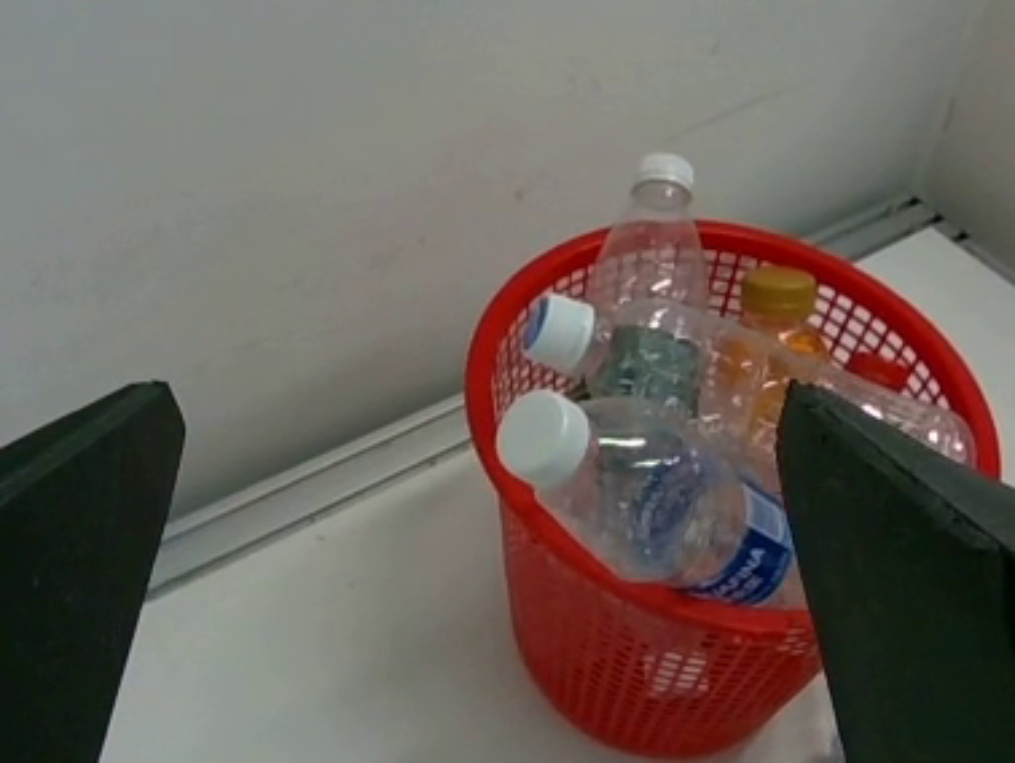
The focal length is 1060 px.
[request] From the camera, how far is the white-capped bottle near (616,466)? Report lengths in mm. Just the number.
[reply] 378
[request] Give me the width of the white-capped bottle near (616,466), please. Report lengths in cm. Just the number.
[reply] 5.9
